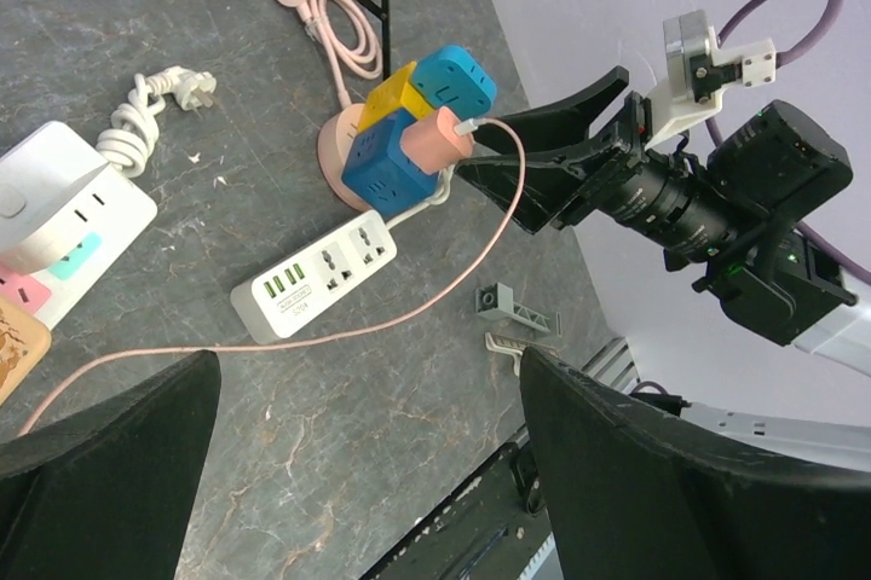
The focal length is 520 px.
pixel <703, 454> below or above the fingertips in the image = below
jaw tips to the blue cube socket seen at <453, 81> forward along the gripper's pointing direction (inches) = 12.8
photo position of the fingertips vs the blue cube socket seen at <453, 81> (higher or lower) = lower
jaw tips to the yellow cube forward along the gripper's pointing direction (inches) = 13.2
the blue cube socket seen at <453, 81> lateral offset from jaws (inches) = 2.7 right
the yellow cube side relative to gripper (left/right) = right
